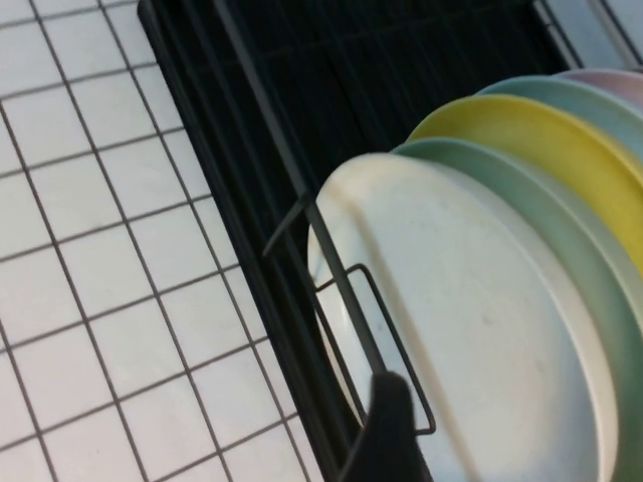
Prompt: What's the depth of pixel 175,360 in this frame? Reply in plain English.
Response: The distance from the camera to pixel 175,360 is 323 millimetres.

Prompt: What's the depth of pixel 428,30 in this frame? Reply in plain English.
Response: The distance from the camera to pixel 428,30 is 426 millimetres.

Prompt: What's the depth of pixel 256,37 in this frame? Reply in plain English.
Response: The distance from the camera to pixel 256,37 is 379 millimetres.

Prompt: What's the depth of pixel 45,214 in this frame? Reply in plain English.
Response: The distance from the camera to pixel 45,214 is 323 millimetres.

